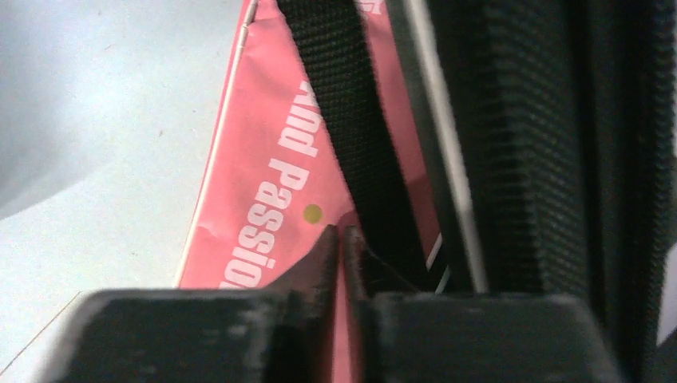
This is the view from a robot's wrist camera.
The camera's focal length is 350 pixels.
is pixel [421, 282] behind pixel [274, 57] depth-wise No.
Depth of pixel [111, 159] from the viewer in centimetres? Tell me briefly. Maybe 17.4 centimeters.
Taking depth into account, what's the distance between pixel [28, 26] and pixel [111, 159] in centimetres? Tell me briefly. Straight line: 8.2 centimeters.
Find the distance between pixel [274, 57] and pixel [24, 230]. Report lengths in centimetres. Tell me briefly. Roughly 14.7 centimeters in a straight line.
Less than 6 centimeters between the lens and pixel [306, 147]? No.
Work out how far pixel [518, 279] is from the camera's viewpoint. Report lengths in centimetres. Tell me briefly. 8.5 centimeters or so.
does the camera sit more than 7 centimeters from pixel [28, 26] Yes.
